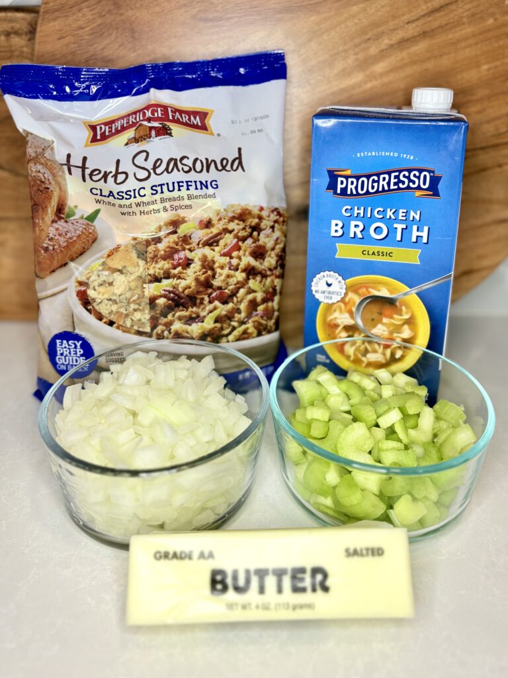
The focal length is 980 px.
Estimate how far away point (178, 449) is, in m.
0.486
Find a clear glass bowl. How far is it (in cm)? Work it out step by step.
Position in the image: (161, 486)
Edge pixels: (65, 504), (266, 408)
Size in the image = sqrt((266 - 65)^2 + (504 - 408)^2) = 223 px
True size: about 11.1 cm
Depth = focal length * true size / size in the image = 980 * 11.1 / 223 = 48.8 cm
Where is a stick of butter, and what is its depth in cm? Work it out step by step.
Position in the image: (269, 576)
Edge pixels: (129, 581), (409, 570)
Size in the image = sqrt((409 - 129)^2 + (581 - 570)^2) = 280 px
True size: about 12.9 cm
Depth = focal length * true size / size in the image = 980 * 12.9 / 280 = 45.1 cm
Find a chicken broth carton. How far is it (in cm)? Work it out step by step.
Position in the image: (383, 232)
Edge pixels: (369, 371), (415, 91)
Size in the image = sqrt((415 - 369)^2 + (371 - 91)^2) = 284 px
True size: about 16.1 cm
Depth = focal length * true size / size in the image = 980 * 16.1 / 284 = 55.6 cm
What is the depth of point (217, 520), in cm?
50.6
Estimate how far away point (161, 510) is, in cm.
47.9
